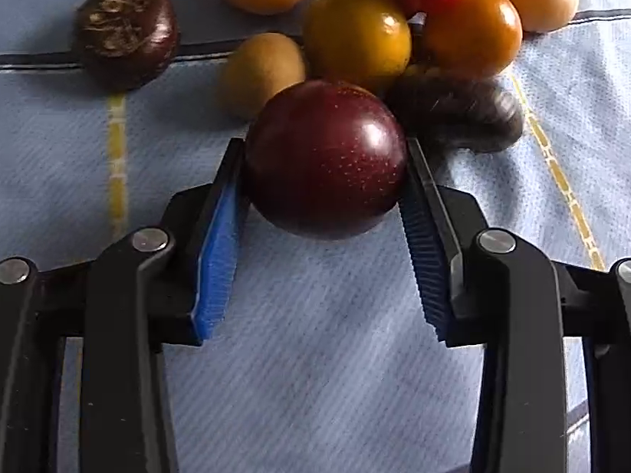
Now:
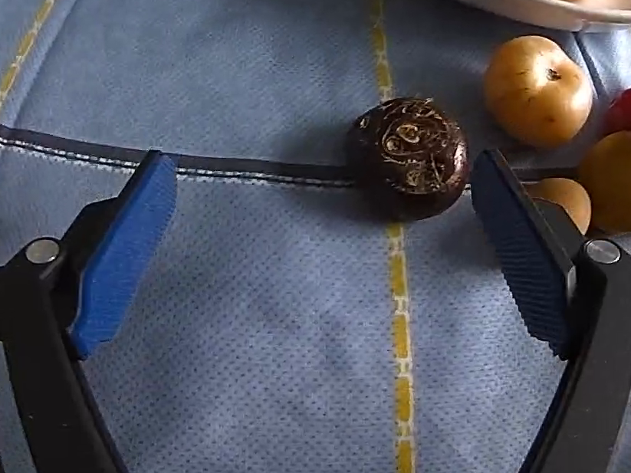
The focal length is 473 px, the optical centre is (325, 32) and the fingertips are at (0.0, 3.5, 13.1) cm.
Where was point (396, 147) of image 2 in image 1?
[99, 19]
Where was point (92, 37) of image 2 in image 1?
out of view
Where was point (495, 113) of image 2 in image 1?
out of view
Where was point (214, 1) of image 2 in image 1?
out of view
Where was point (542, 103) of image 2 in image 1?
out of view
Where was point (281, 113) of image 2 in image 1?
[32, 17]
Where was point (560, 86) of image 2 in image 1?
out of view
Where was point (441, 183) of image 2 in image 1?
[136, 44]
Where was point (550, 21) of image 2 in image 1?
out of view
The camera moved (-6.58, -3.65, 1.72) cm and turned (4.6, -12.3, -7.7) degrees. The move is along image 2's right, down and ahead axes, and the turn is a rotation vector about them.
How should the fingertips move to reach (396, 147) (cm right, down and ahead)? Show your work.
Same point in image 1: (99, 19)
Lens distortion: too large to triangulate
Depth ≈ 14.5 cm
Right of the camera ≈ 2.2 cm
Down from the camera ≈ 3.7 cm
From the fingertips = (right, down, depth) - fingertips = (2.2, 3.7, 14.5) - (0.0, 3.5, 13.1) = (2.2, 0.2, 1.4) cm
Is that point where the fingertips would close? maybe
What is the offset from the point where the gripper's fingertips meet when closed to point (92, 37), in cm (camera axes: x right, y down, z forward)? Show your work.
Same point in image 1: out of view, so can't triangulate
Depth ≈ 19.1 cm
Right of the camera ≈ -10.3 cm
Down from the camera ≈ 0.2 cm
From the fingertips = (right, down, depth) - fingertips = (-10.3, 0.2, 19.1) - (0.0, 3.5, 13.1) = (-10.3, -3.3, 6.0) cm
Is that point where the fingertips would close? no
